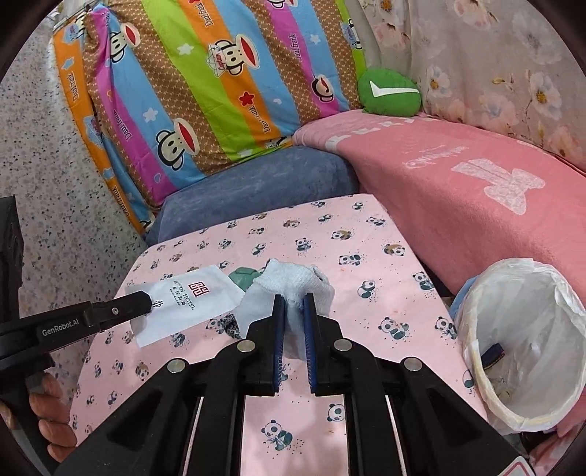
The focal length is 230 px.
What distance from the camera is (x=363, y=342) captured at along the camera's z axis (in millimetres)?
242

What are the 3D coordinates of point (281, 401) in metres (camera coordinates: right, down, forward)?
(-0.015, 0.171, 0.208)

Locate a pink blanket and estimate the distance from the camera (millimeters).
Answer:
[457,190], 362 millimeters

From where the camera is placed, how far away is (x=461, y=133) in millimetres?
618

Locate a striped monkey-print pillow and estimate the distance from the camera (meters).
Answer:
(219,80), 0.720 meters

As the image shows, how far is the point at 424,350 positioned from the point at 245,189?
68.7 cm

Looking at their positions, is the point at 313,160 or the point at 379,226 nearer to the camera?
the point at 379,226

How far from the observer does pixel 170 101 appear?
0.687 m

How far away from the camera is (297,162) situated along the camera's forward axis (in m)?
0.828

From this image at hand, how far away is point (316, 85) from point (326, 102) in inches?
4.32

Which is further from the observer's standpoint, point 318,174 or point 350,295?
point 318,174

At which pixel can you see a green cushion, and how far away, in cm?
(388,93), 92.1 cm

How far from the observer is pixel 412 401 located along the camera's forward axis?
51 millimetres

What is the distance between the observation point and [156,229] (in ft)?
2.965

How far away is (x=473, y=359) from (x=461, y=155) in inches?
21.97

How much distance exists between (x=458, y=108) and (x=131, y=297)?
4.247 feet

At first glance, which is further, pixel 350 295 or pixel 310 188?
pixel 310 188

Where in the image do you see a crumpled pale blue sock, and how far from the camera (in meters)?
[293,282], 0.128 meters

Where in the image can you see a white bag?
(530,329)

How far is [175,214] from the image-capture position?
71.9cm

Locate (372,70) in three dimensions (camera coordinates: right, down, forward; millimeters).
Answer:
(439, -992, 935)

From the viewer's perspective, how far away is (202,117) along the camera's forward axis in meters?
0.788
